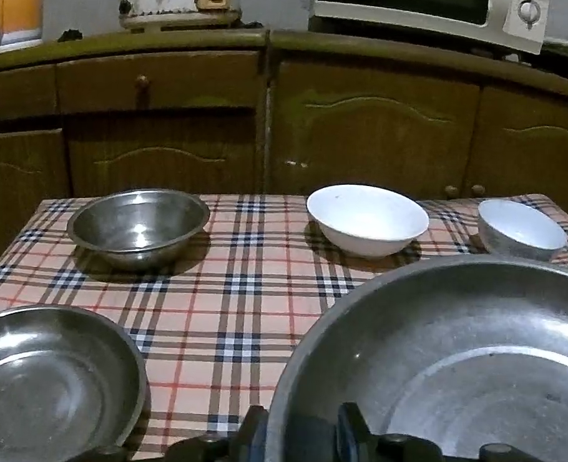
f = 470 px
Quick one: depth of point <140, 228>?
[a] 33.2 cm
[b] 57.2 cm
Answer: b
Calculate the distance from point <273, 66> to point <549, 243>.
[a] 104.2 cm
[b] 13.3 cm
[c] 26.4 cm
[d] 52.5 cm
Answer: d
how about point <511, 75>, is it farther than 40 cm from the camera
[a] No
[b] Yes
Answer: b
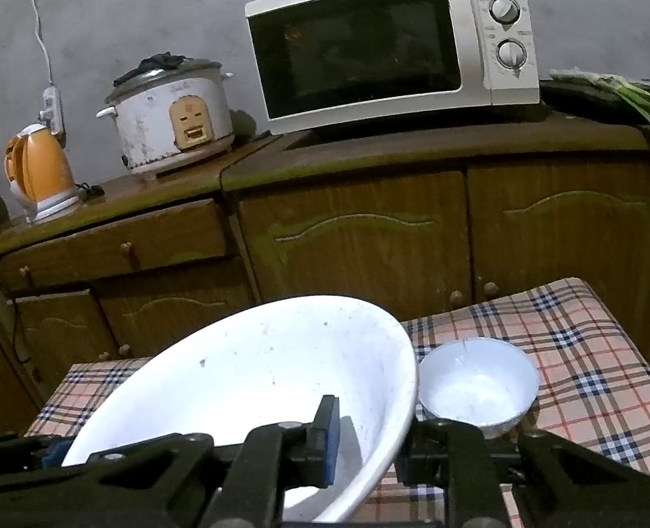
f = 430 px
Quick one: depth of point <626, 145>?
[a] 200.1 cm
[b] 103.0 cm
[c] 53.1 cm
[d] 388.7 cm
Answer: c
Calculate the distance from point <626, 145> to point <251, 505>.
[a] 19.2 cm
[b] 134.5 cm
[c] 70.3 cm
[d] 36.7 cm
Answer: c
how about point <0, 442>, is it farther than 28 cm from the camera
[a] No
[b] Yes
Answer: a
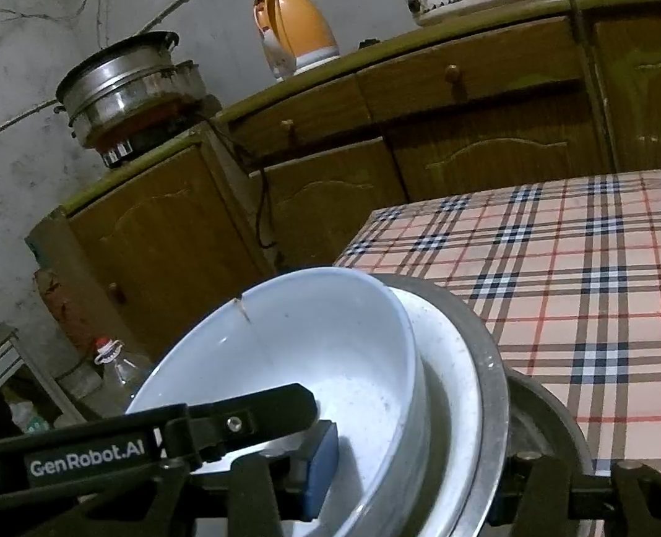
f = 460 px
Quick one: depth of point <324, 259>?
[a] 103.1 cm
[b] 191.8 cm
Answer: a
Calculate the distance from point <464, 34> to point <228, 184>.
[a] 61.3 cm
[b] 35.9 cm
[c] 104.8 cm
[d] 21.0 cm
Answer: a
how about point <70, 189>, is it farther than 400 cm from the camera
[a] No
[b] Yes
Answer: a
